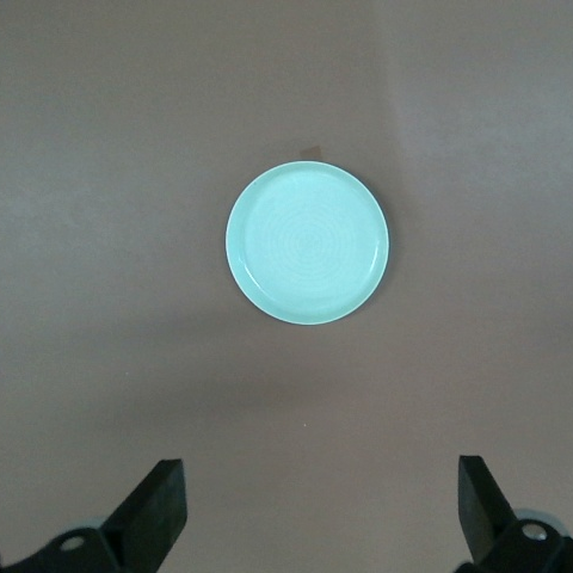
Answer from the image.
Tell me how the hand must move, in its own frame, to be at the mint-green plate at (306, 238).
left by 4.6 cm / up by 9.1 cm / forward by 38.6 cm
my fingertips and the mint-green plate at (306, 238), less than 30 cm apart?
no
